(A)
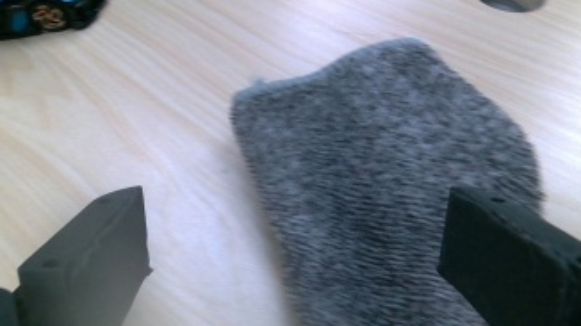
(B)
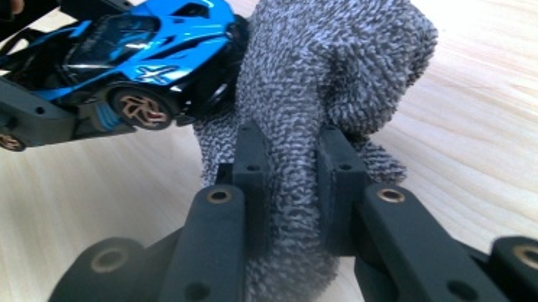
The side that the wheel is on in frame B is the left.
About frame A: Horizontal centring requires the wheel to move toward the right.
